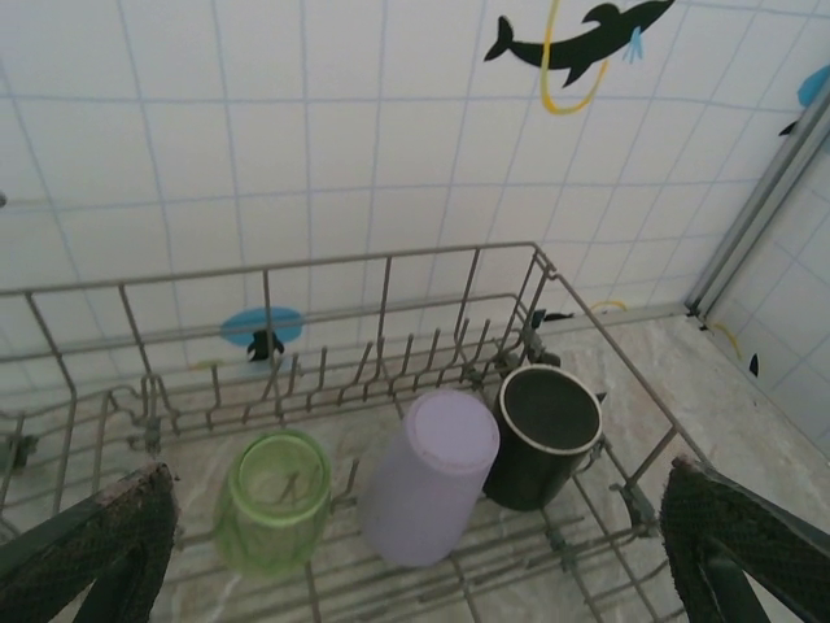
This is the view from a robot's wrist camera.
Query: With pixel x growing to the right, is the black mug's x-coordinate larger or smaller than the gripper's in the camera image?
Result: larger
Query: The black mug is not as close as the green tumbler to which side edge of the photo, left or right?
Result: left
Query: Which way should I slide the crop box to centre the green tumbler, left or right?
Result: left
